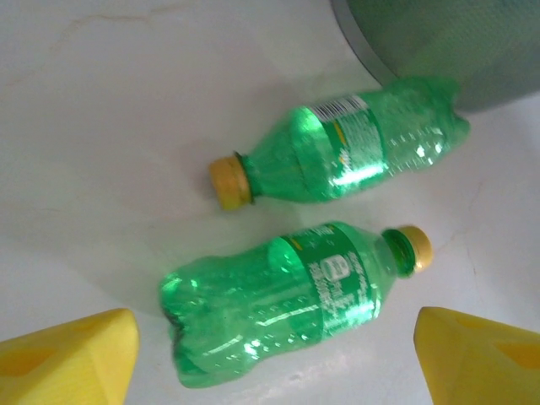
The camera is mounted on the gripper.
Looking at the smooth yellow cap located at (228, 173) and the green soda bottle located at (257, 304), the one further back is the smooth yellow cap.
The estimated length of the smooth yellow cap located at (228, 173) is 29mm.
The smooth yellow cap located at (228, 173) is roughly 18mm across.
For the green soda bottle located at (257, 304), the width is 55mm.
Straight-line distance, the smooth yellow cap located at (228, 173) to the green soda bottle located at (257, 304): 71mm.
